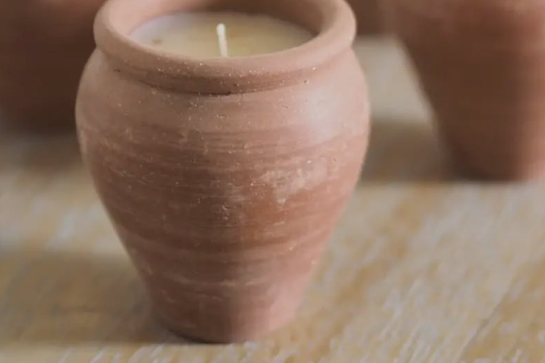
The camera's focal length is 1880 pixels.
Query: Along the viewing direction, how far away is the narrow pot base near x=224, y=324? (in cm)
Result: 46.0 cm
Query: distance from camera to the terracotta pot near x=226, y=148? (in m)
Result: 0.431 m
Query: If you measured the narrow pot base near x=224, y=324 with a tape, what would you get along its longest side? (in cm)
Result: 3.1 cm
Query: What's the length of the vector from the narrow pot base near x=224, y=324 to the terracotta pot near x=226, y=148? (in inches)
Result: 2.1 in
